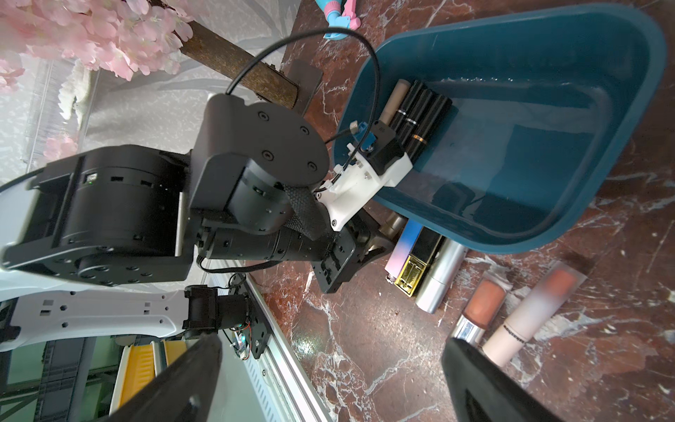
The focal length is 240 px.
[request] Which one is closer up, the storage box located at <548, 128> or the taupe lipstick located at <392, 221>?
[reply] The storage box.
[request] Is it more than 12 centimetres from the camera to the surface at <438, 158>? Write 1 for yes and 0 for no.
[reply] 1
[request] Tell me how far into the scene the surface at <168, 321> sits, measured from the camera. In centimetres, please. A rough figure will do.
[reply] 39 centimetres.
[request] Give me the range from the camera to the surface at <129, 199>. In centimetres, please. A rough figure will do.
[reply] 14 centimetres.
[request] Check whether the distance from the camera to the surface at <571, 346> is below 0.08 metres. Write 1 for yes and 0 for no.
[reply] 0
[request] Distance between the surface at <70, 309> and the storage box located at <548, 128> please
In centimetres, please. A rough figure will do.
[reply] 54 centimetres.
